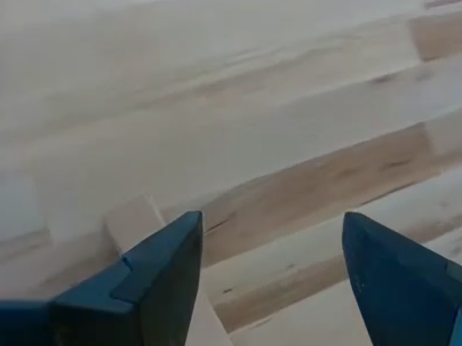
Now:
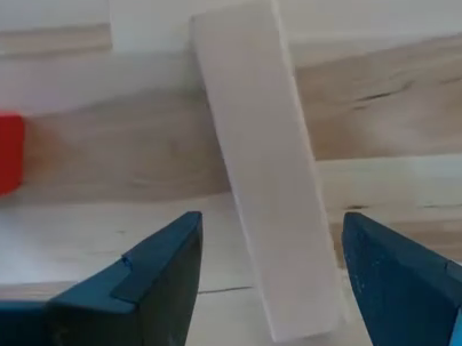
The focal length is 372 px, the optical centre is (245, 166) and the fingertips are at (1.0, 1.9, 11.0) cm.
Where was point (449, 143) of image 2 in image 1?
[266, 237]
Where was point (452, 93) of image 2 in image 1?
[258, 210]
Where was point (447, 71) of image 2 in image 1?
[251, 200]
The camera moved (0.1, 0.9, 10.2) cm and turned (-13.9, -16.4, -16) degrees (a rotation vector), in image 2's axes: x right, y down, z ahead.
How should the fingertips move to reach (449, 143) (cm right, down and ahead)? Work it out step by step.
In image 1: (266, 237)
Lens distortion: small
Without the rotation = (266, 237) rotated by (13.9, 16.4, 16) degrees = (366, 166)
Shift in x = 366 - 449 = -83 px
Pixels from centre = 366 - 245 = 121 px
Depth = (focal length * move right - pixels from centre * move ahead) / shift = (372 * 0.1 - 121 * 10.2) / (-83) = (37.2 - 1234.2) / (-83) = -1197 / (-83) = 14.4 cm
Right of the camera ≈ 8.1 cm
Down from the camera ≈ -0.9 cm
Offset = (right, down, depth) - fingertips = (8.1, -0.9, 14.4) - (1.0, 1.9, 11.0) = (7.1, -2.8, 3.4) cm
Is that point where the fingertips would close? no
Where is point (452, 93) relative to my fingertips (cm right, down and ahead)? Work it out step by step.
In image 1: (258, 210)
Lens distortion: small
Without the rotation = (258, 210) rotated by (13.9, 16.4, 16) degrees = (367, 137)
Shift in x = 367 - 452 = -85 px
Pixels from centre = 367 - 245 = 122 px
Depth = (focal length * move right - pixels from centre * move ahead) / shift = (372 * 0.1 - 122 * 10.2) / (-85) = (37.2 - 1244.4) / (-85) = -1207.2 / (-85) = 14.2 cm
Right of the camera = (x - centre x) * depth / focal length = (452 - 245) * 14.2 / 372 = 7.9 cm
Down from the camera = (y - centre y) * depth / focal length = (93 - 166) * 14.2 / 372 = -2.8 cm
Offset = (right, down, depth) - fingertips = (7.9, -2.8, 14.2) - (1.0, 1.9, 11.0) = (6.9, -4.7, 3.2) cm
Is that point where the fingertips would close? no
